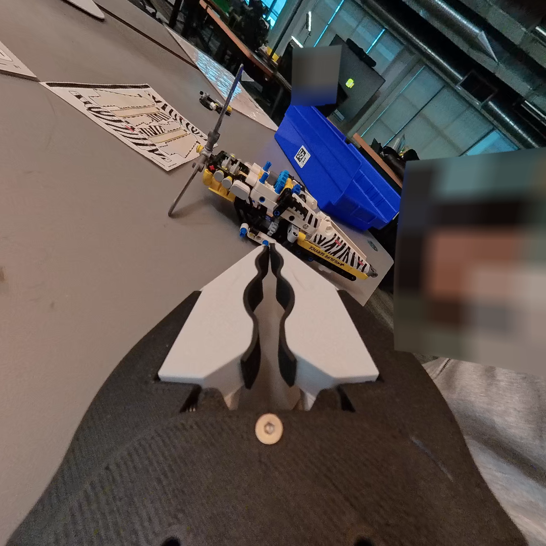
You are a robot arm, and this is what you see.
I'd like the distance from the camera to the small loose sub-assembly @ column 211, row 101. Reply in plain English.
Answer: From the lens, the small loose sub-assembly @ column 211, row 101 is about 41.1 cm away.
If I'm looking through this camera, how far away is the Lego helicopter @ column 283, row 204? Reply in plain English.
Answer: The estimated depth of the Lego helicopter @ column 283, row 204 from the camera is 19.7 cm.
Calculate the distance from the grey table @ column 88, row 251 to the zebra-print sticker sheet @ column 130, row 124. Reply in plain English.
Answer: The Euclidean distance from the grey table @ column 88, row 251 to the zebra-print sticker sheet @ column 130, row 124 measures 16.3 cm.
Which one's nearer, the grey table @ column 88, row 251 or the zebra-print sticker sheet @ column 130, row 124? Reply in plain English.
Answer: In this photo, of the grey table @ column 88, row 251 and the zebra-print sticker sheet @ column 130, row 124, the one closer to the camera is the grey table.
The blue bin @ column 333, row 168 is how far from the camera? Reply in plain English.
Answer: The blue bin @ column 333, row 168 appears at a camera distance of 41.4 cm.
